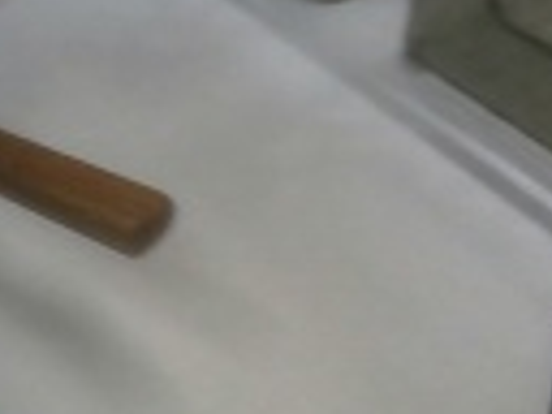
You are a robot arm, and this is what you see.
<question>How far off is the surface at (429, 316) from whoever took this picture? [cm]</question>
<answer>24.3</answer>
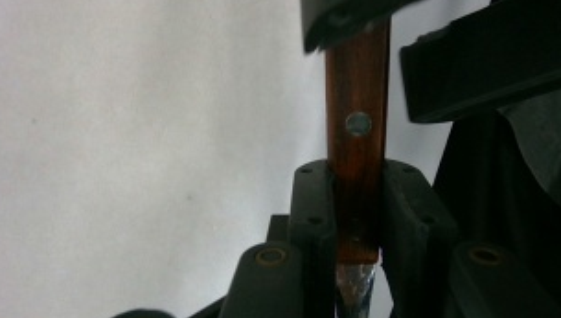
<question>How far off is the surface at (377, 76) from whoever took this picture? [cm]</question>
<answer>7.8</answer>
